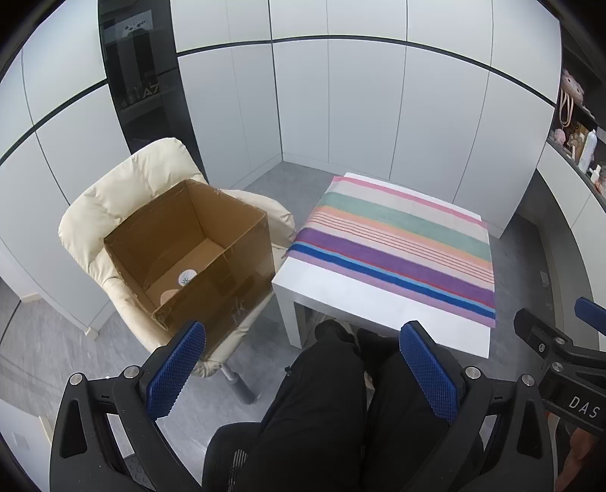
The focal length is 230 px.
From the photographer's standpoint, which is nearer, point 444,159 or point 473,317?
point 473,317

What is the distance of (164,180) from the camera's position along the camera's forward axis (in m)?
0.631

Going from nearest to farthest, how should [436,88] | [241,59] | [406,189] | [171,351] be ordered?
[171,351] < [406,189] < [436,88] < [241,59]

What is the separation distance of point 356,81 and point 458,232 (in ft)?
3.591

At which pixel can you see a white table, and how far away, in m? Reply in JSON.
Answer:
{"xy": [363, 302], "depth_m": 0.489}

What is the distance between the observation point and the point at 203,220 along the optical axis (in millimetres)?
632

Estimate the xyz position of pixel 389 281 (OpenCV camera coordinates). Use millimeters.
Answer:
(208, 60, 519)

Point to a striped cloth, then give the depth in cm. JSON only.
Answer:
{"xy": [398, 242], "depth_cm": 59.8}

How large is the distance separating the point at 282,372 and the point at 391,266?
1.895ft

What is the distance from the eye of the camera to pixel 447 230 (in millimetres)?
624

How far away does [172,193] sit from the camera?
1.713 ft

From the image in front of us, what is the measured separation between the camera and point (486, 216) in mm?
1175

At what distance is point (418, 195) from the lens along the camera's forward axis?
74.3 centimetres

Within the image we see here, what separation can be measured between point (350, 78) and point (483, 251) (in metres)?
1.214

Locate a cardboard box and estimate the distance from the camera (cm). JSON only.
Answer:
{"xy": [242, 273], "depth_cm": 43.6}

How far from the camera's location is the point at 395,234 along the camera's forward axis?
0.617 meters

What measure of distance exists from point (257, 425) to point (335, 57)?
5.479 ft

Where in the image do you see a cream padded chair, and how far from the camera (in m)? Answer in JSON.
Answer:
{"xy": [113, 197], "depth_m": 0.516}

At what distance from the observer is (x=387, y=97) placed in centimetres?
106.6

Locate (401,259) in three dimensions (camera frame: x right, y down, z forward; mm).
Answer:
(256, 10, 558)

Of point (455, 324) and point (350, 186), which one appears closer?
point (455, 324)
